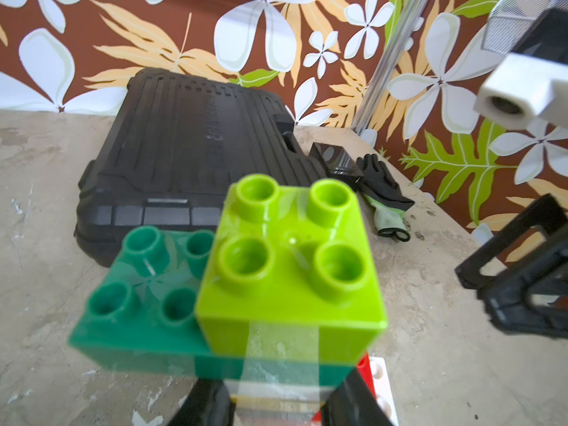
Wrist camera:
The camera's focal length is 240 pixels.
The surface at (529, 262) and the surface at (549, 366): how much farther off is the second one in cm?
21.9
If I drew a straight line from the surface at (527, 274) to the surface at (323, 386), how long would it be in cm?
9.2
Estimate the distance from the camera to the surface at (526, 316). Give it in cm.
9.4
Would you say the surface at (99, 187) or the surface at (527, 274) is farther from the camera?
surface at (99, 187)
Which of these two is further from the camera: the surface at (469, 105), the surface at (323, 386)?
surface at (469, 105)
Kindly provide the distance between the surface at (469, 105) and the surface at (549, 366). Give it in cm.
46.0
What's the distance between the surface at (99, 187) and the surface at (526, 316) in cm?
28.2
